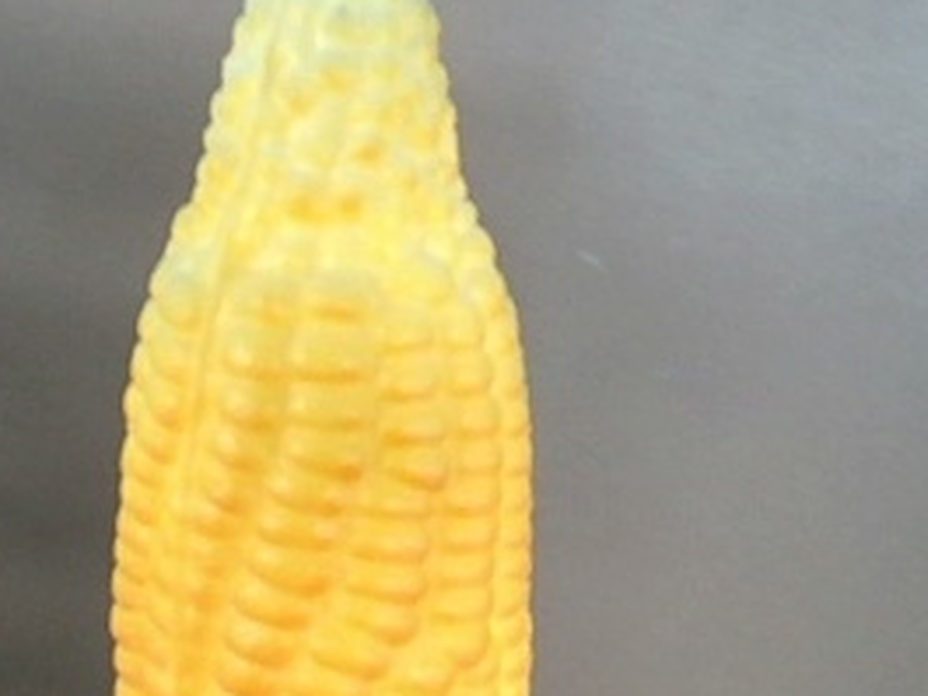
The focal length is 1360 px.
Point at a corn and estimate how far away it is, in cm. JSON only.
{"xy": [320, 536], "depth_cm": 12.3}
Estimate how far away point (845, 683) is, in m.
0.375
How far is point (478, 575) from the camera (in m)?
0.128
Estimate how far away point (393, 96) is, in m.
0.127
